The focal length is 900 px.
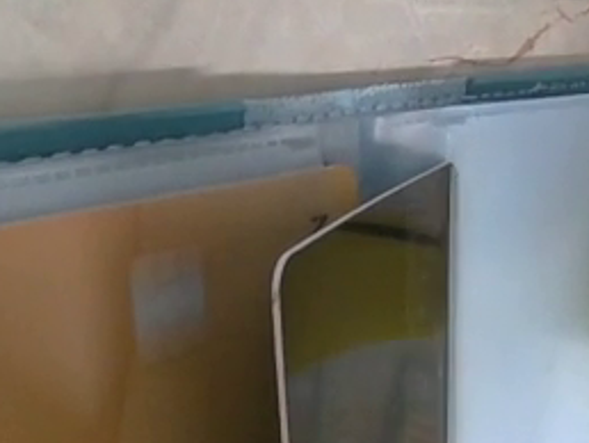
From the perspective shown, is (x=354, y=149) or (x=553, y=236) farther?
(x=553, y=236)

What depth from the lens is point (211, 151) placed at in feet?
0.335

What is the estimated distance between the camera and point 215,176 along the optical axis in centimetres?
10.3

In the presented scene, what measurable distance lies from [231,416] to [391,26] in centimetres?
5.5

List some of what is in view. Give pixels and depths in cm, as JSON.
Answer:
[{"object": "yellow-tan card", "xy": [67, 439], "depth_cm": 9.3}, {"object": "dark credit card", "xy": [373, 396], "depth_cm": 11.8}]

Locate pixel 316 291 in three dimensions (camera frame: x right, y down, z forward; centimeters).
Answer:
(0.3, 0.8, 10.8)

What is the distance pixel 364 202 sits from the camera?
0.389 ft

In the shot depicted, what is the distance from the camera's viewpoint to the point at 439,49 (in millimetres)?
129

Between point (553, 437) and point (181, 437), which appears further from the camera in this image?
point (553, 437)

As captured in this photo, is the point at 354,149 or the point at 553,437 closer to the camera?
the point at 354,149

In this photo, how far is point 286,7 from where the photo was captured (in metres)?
0.109

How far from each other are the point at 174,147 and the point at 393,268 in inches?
1.40

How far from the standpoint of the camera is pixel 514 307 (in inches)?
5.51

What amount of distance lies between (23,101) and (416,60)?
58 mm

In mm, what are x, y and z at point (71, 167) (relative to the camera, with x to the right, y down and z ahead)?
(-22, -5, 91)

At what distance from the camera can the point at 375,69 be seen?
12.1cm

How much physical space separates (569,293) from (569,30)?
0.142 ft

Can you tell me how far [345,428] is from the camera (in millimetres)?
114
